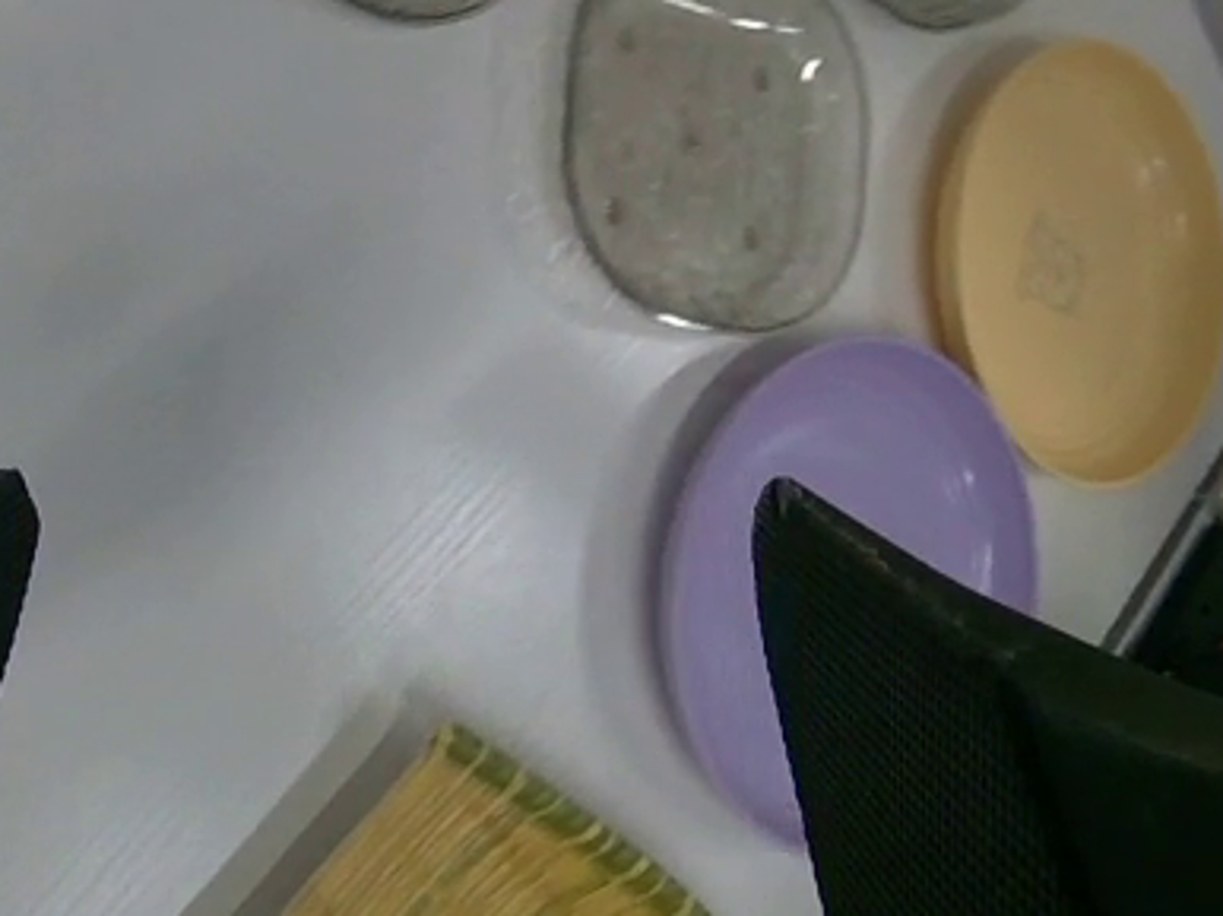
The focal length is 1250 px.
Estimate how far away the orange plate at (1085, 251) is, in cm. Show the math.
Physical span ~ 19.8 cm
Opposite edges: (1078, 39), (1078, 483)
Span in the image = 483 - 39 = 444 px
Distance = focal length * physical span / span in the image = 1250 * 19.8 / 444 = 55.7 cm
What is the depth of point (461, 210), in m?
0.414
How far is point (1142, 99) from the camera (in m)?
0.576
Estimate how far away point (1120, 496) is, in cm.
59.0
